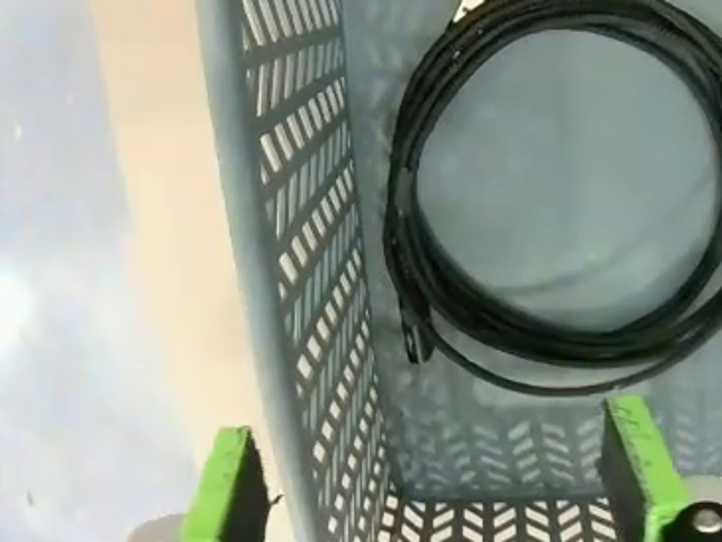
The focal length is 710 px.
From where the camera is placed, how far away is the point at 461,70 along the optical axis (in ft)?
0.881

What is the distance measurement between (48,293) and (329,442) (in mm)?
1273

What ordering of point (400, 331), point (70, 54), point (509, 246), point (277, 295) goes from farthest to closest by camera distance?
point (70, 54), point (400, 331), point (509, 246), point (277, 295)

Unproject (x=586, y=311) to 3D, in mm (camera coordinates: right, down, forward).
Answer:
(102, 19, 313)

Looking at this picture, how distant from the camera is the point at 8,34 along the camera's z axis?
114.6 centimetres

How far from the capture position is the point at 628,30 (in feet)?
0.830

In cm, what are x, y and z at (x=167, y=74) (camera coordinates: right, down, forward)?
(-8.6, -8.4, 29.6)

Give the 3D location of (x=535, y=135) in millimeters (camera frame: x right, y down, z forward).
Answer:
(71, -56, 283)

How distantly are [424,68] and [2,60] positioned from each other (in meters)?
1.171

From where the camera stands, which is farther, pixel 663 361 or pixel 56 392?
pixel 56 392

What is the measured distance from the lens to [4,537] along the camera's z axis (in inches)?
67.67

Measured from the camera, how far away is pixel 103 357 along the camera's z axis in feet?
4.620

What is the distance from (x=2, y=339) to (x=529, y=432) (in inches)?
54.67

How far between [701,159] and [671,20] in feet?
0.213

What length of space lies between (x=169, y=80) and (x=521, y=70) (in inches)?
5.91

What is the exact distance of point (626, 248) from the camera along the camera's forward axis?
0.298 m

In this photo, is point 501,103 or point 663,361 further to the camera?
point 663,361

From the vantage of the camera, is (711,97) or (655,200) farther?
(655,200)

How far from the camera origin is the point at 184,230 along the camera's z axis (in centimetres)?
32.6

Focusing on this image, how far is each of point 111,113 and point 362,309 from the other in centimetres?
14.4

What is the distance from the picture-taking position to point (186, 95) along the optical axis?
0.298 metres

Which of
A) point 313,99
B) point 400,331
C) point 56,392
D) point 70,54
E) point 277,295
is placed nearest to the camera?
point 277,295

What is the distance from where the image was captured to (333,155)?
264 mm
